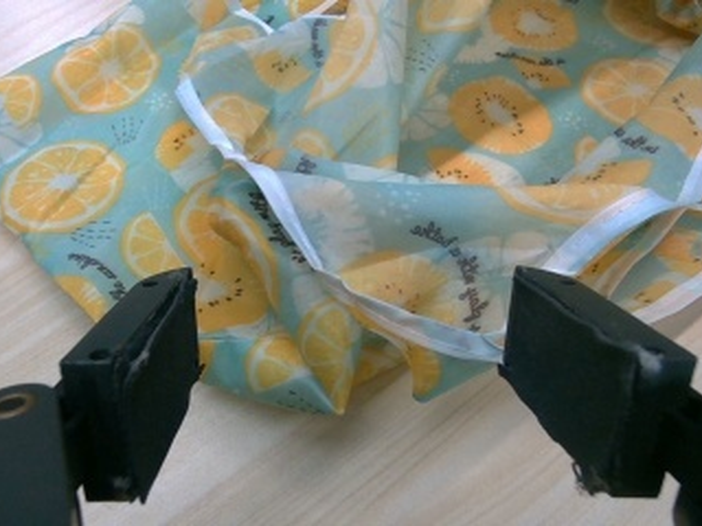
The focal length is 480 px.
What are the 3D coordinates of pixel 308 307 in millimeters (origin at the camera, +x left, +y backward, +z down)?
(14, -148, 14)

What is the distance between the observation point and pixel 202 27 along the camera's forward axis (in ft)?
0.768

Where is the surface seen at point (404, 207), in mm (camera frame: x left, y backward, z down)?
(-16, -145, -17)

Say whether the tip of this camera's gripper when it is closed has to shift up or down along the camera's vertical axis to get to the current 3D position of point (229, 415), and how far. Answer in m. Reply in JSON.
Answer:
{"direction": "down", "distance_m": 0.045}

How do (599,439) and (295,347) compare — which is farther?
(295,347)

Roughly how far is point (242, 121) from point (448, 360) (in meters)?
0.132

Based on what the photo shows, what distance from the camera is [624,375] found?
6.9 centimetres

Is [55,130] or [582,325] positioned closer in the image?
[582,325]

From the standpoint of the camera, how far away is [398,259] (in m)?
0.150

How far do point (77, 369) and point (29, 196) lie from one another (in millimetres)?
162

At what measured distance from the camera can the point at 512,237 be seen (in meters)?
0.144

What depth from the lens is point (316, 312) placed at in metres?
0.148

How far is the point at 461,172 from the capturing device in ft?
0.682

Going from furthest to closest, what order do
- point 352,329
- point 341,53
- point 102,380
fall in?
point 341,53 > point 352,329 > point 102,380

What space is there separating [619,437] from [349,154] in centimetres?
13.2

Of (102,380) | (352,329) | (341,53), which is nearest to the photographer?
(102,380)

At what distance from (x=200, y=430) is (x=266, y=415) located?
23 millimetres

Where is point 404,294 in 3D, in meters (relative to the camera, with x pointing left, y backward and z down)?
(-0.016, -0.150, 0.010)

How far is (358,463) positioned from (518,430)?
0.181 feet

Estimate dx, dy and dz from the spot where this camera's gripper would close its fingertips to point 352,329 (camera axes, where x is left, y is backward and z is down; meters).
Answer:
(0.001, -0.033, 0.013)

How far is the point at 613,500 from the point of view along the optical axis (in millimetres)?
155

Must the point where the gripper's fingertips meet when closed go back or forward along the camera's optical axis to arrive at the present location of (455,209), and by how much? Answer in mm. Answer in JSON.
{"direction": "forward", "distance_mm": 30}

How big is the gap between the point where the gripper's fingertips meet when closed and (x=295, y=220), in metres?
0.039

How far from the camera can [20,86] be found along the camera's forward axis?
20.8 centimetres

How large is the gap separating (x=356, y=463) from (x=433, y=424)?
0.096 feet

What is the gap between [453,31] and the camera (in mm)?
221

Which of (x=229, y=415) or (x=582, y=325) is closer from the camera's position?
(x=582, y=325)
